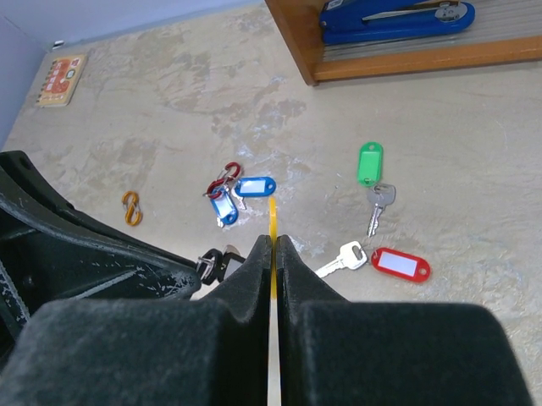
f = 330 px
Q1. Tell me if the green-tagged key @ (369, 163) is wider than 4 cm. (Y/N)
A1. N

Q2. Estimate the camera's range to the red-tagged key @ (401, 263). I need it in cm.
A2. 28.3 cm

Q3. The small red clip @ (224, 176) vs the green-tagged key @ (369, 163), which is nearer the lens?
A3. The green-tagged key

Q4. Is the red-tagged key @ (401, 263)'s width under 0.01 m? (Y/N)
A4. N

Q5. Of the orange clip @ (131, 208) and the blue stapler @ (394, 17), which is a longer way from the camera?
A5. The orange clip

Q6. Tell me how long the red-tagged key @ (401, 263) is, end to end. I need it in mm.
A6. 50 mm

